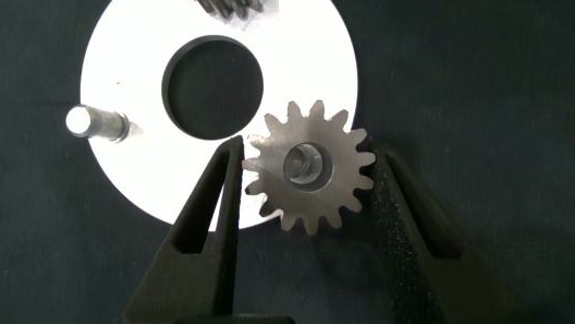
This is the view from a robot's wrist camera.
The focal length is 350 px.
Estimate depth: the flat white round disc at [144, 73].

It's about 169 mm away.

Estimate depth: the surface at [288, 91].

It's about 164 mm away.

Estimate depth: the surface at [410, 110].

It's about 168 mm away.

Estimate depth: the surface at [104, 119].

It's about 153 mm away.

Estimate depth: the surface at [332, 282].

It's about 171 mm away.

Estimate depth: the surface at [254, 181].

It's about 110 mm away.

